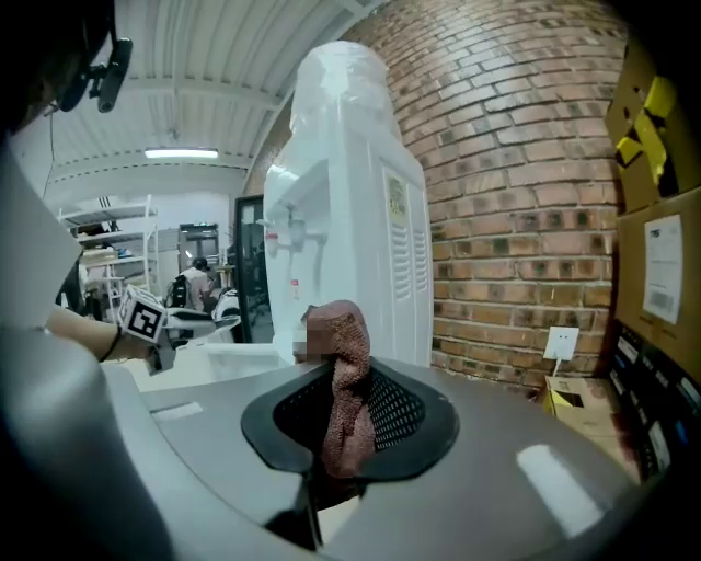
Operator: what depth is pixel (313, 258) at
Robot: 28.0 cm
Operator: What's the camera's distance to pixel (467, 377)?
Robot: 42.8 cm
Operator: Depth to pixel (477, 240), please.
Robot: 39.1 cm
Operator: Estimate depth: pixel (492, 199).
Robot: 34.1 cm
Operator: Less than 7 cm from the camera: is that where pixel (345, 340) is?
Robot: Nope
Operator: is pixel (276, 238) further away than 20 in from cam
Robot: Nope
